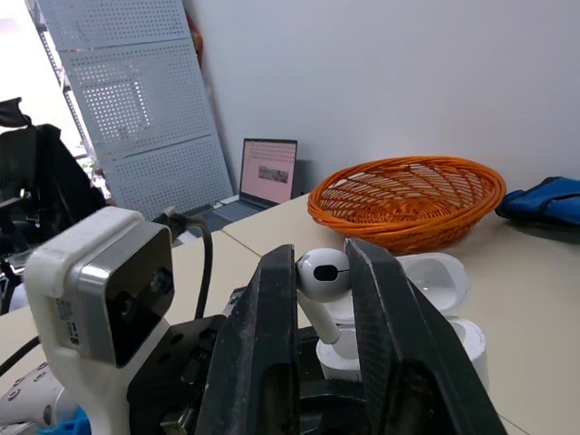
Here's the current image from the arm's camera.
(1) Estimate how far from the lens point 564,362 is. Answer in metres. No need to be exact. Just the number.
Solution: 0.29
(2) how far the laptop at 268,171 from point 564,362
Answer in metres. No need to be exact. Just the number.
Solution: 0.92
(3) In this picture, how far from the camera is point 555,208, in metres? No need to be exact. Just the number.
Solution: 0.42
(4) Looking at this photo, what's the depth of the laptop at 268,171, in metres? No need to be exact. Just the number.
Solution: 1.12
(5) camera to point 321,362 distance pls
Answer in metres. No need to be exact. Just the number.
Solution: 0.13
